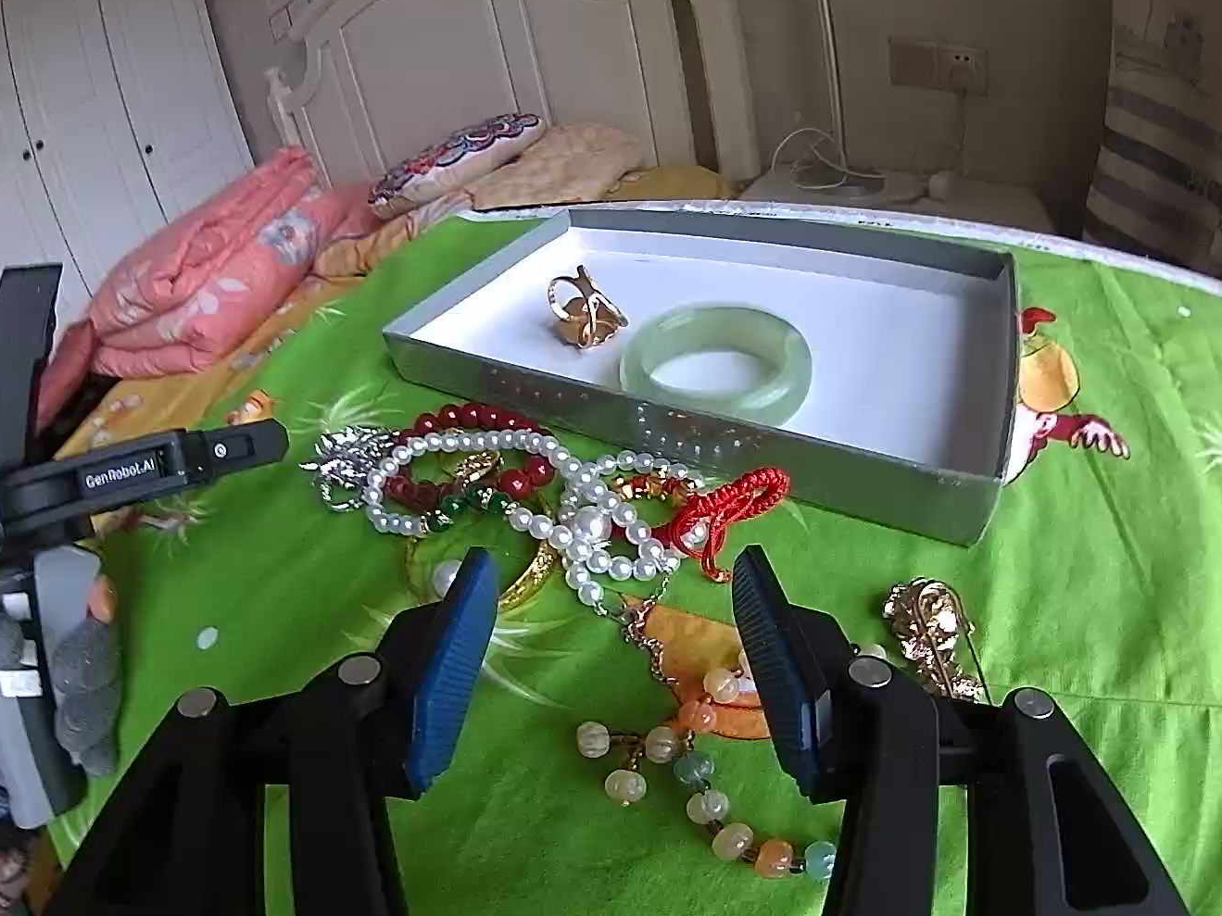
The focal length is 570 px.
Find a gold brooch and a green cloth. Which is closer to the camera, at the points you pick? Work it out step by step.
Gold brooch: pixel (589, 318), depth ~ 28.2 cm
Green cloth: pixel (610, 903), depth ~ 10.1 cm
Comparison: 10.1 < 28.2
Closer to the camera: green cloth
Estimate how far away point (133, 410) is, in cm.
83.1
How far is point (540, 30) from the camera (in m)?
0.972
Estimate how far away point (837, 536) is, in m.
0.173
